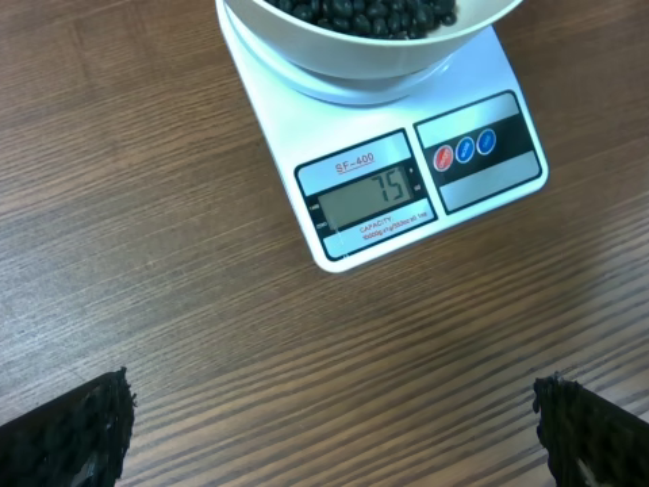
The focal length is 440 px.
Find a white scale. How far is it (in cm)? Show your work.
Position in the image: (406, 154)
Edge pixels: (268, 140), (502, 47)
Size in pixels = √((502 − 268)² + (140 − 47)²) = 252 px
Physical size ≈ 15.0 cm
Distance from the camera = focal length × physical size ÷ size in pixels = 440 × 15.0 ÷ 252 = 26.2 cm
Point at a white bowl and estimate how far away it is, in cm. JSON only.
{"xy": [346, 56], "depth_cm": 17.6}
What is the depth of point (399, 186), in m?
0.25
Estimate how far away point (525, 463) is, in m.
0.26
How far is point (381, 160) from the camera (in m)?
0.24
